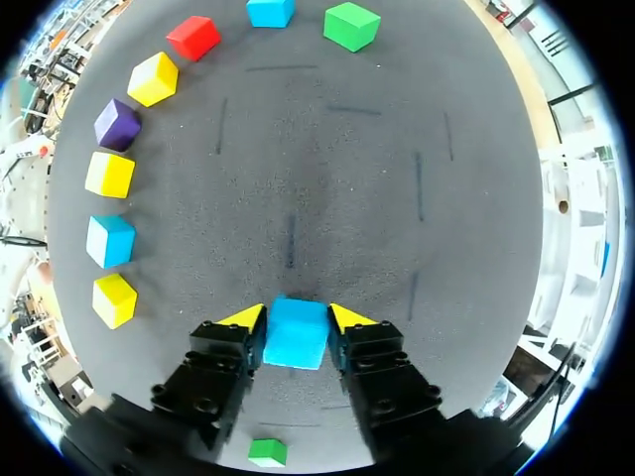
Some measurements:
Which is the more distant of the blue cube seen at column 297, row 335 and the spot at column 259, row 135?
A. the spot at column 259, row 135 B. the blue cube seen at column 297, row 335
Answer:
A
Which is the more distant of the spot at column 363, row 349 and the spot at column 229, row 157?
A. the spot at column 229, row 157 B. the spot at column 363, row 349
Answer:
A
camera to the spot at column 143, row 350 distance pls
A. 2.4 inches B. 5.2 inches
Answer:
B
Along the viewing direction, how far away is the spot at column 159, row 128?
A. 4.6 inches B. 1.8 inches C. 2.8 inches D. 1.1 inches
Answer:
A
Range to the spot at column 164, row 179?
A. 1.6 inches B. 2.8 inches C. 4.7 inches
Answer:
C
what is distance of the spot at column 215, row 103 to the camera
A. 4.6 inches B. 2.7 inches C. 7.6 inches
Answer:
A
